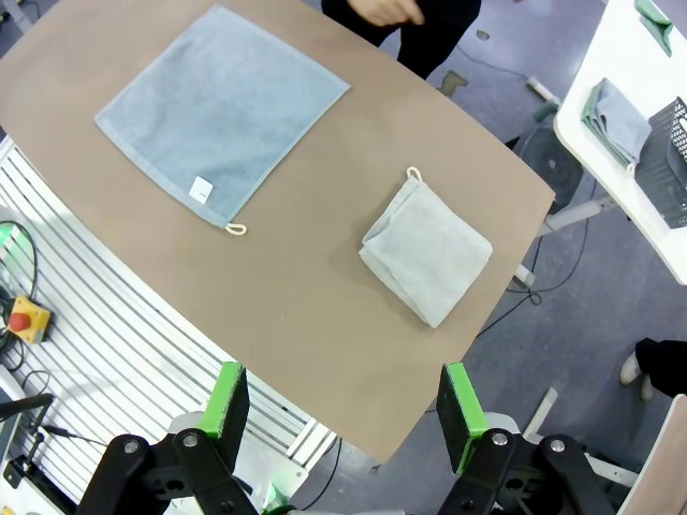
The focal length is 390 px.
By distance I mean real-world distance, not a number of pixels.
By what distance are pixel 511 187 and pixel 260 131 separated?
1.518ft

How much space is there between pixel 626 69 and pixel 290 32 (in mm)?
947

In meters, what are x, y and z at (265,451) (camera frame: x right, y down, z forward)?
(-0.148, 0.346, 0.660)

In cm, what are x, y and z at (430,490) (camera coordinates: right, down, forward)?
(36.8, 96.2, 144.3)

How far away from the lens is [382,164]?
63.7cm

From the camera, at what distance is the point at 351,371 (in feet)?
1.91

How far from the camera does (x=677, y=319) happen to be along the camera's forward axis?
1737mm

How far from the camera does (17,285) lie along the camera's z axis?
630mm

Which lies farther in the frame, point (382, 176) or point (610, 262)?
point (610, 262)

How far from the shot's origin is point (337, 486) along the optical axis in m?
1.41

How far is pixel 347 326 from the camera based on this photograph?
1.940 feet

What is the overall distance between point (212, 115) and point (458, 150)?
44.1cm

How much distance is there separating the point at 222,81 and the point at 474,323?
0.61m

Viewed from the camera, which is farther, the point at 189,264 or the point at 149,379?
the point at 149,379

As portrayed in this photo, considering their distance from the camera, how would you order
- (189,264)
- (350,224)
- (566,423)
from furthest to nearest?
1. (566,423)
2. (350,224)
3. (189,264)

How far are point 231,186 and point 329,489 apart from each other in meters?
1.32

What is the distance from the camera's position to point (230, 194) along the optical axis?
59.1 cm

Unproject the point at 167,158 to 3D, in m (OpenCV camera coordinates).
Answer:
(-0.294, -0.179, 0.584)

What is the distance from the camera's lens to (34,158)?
1.783ft

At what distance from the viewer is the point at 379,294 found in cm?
60.6

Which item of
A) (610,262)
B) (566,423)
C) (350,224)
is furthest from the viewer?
(610,262)

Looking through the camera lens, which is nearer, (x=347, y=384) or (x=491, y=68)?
(x=347, y=384)

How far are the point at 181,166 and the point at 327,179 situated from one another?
0.797ft
